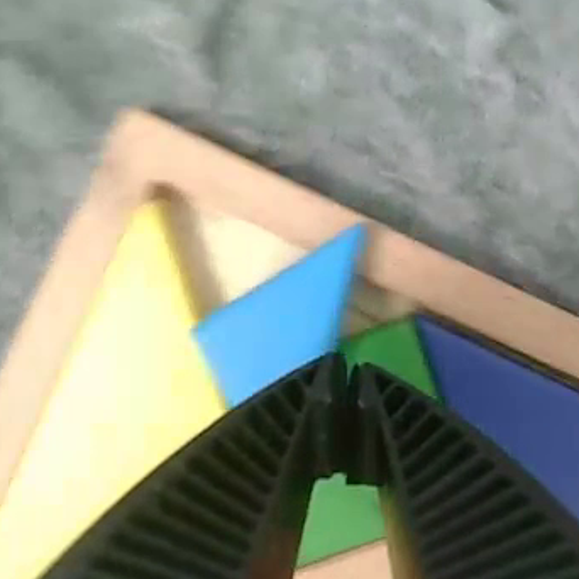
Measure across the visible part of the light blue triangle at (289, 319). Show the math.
Real size ≈ 3.1 cm
Opposite edges: (209, 370), (355, 278)
Size in the image = √((355 − 209)² + (370 − 278)²) = 173 px
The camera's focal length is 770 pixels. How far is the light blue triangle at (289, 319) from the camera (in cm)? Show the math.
Distance from the camera = focal length × real size ÷ size in the image = 770 × 3.1 ÷ 173 = 13.8 cm
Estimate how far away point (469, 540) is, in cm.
8.7
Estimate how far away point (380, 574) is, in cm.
14.8
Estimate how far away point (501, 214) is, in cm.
14.8
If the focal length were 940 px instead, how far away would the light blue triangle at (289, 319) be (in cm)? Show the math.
Distance from the camera = focal length × real size ÷ size in the image = 940 × 3.1 ÷ 173 = 16.8 cm
